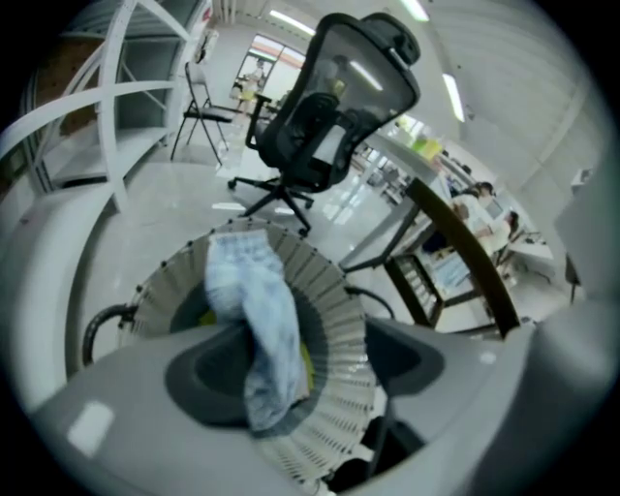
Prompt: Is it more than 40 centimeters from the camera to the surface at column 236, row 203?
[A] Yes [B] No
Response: A

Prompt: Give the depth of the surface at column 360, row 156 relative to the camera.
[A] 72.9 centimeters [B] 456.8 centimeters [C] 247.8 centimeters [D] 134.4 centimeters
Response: B

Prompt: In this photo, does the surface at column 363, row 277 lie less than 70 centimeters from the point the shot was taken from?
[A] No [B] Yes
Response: A

